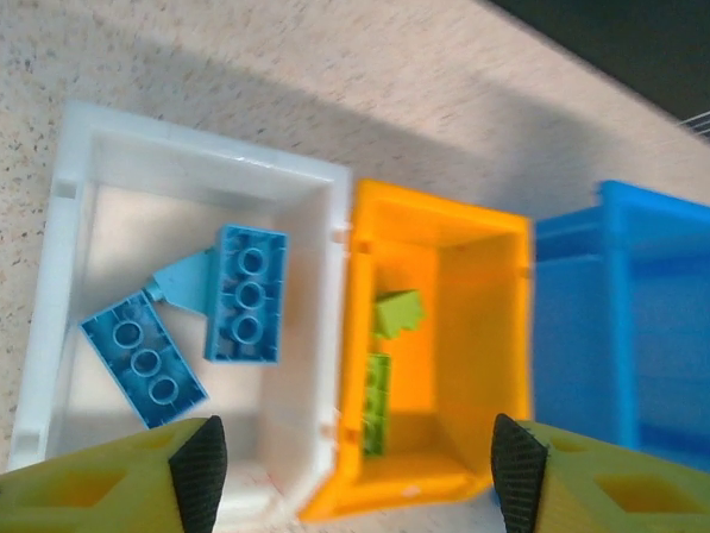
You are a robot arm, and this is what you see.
Along the viewing direction, how far away is the yellow bin near x=496, y=345?
Answer:
~28.5 cm
Is the spot at x=274, y=55 in front of the spot at x=619, y=500, as seen from the camera? (Y/N)
Answer:
N
Let me know the depth of the spot at x=49, y=370.
Answer:
~16.0 cm
farther from camera: the spot at x=193, y=452 or the spot at x=615, y=286?
Answer:
the spot at x=615, y=286
Depth to the spot at x=385, y=483, please.
Answer:
~25.5 cm
The spot at x=647, y=320 is how far from the camera?
Answer:
~37.8 cm
If you stretched a string from the spot at x=385, y=483 straight to the yellow bin near x=496, y=345, how long would it be?
Answer:
~10.5 cm
need distance the spot at x=193, y=452 to the spot at x=619, y=500
Answer:
~6.7 cm
